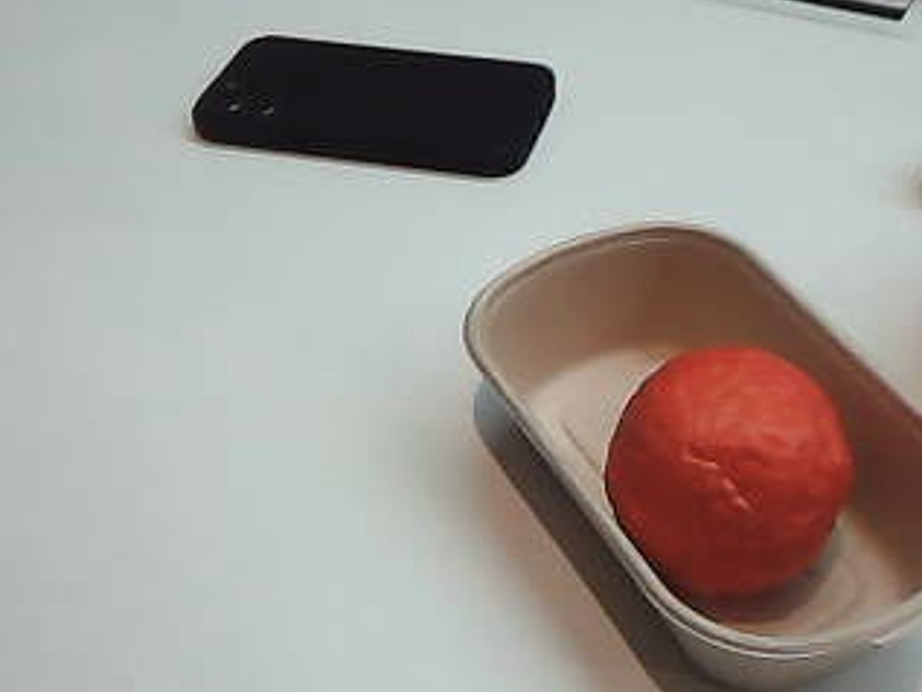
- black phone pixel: (376, 103)
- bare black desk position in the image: not in view
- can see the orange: yep
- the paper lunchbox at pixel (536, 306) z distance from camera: 47.7 cm
